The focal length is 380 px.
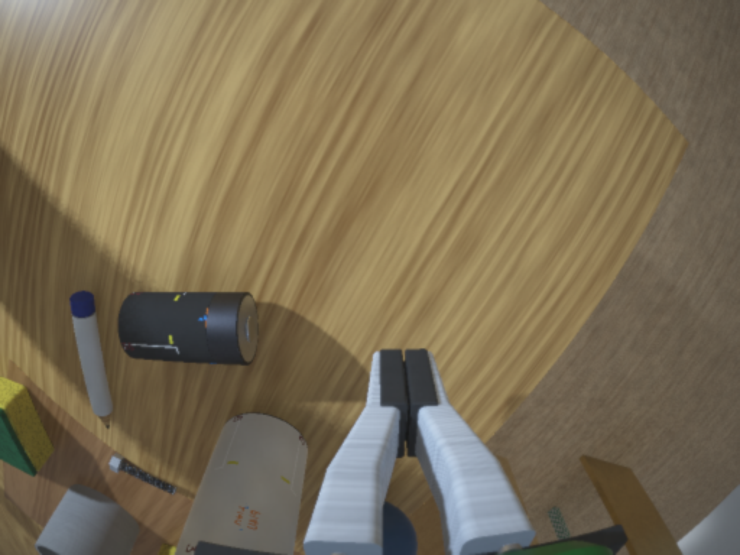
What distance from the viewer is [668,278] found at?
116.7 centimetres

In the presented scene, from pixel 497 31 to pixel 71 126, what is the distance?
0.679ft

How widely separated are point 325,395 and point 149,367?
105 millimetres

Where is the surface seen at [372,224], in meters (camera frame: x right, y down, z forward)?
(0.001, -0.023, 0.162)

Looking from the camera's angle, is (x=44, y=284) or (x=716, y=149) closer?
(x=44, y=284)

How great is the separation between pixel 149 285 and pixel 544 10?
0.230 meters

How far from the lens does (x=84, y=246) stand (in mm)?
162

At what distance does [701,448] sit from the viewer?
5.342 feet

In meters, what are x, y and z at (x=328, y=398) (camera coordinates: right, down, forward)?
(-0.022, 0.065, 0.196)

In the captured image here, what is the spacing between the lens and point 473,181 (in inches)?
6.12

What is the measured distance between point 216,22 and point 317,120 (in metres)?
0.066

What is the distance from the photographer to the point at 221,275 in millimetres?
169

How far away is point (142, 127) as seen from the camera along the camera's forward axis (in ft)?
0.467

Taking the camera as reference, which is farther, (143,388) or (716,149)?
(716,149)

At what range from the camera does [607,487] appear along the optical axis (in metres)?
1.307

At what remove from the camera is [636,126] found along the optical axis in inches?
5.67

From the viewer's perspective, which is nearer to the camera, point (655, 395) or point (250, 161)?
point (250, 161)
